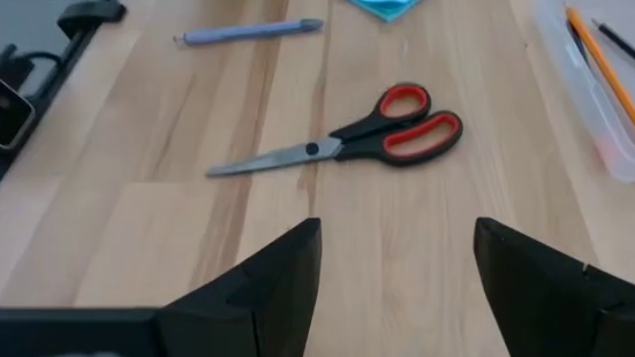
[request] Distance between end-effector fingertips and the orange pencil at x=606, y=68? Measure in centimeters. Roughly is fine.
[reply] 31 cm
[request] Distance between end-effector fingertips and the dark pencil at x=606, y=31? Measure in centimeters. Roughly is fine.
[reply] 36 cm
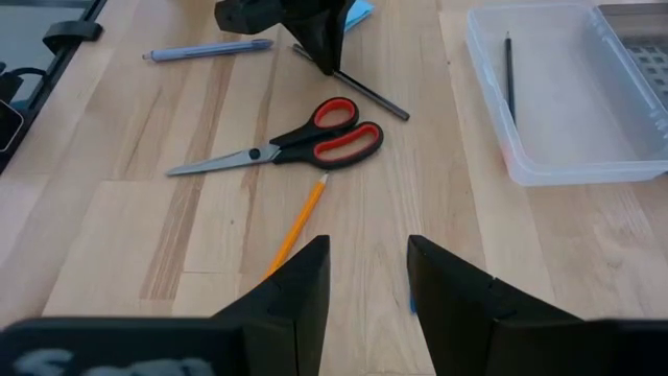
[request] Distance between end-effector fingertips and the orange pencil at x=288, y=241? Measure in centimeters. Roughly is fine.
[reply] 17 cm
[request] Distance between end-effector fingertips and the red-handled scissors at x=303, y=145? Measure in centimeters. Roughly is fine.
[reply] 21 cm
